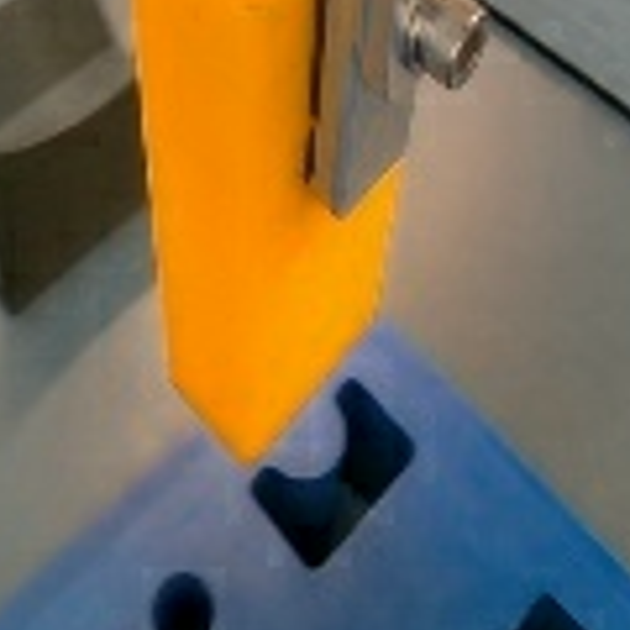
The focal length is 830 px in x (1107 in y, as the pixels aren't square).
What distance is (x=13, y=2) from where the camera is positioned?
39.7 cm

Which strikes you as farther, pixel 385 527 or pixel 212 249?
pixel 385 527

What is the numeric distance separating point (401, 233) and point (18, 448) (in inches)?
7.32

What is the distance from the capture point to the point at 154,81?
135 mm

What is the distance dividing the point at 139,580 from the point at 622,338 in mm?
228

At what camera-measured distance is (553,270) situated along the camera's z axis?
38.5cm

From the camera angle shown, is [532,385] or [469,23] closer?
[469,23]

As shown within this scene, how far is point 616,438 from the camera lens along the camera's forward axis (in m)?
0.344

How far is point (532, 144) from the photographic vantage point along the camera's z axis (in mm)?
424

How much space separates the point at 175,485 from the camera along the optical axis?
26.4cm

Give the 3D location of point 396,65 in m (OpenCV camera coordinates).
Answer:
(0.012, -0.027, 0.121)

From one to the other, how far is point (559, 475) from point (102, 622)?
18.5cm

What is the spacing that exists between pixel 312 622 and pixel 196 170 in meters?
0.139

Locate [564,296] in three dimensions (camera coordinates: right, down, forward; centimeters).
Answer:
(11.1, -0.6, 37.8)

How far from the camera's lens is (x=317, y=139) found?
13.4 centimetres

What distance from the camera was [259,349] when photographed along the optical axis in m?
0.164

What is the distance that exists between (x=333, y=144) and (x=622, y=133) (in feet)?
1.123

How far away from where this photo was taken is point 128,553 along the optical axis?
25.2 centimetres

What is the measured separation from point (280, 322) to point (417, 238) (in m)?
0.233

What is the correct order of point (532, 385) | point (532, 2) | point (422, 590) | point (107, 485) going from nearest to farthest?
point (422, 590) → point (107, 485) → point (532, 385) → point (532, 2)

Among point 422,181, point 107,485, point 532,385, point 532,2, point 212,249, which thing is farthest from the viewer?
point 532,2

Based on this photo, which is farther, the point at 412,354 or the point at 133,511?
the point at 412,354

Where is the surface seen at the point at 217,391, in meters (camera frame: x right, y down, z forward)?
(-0.021, 0.012, 0.178)
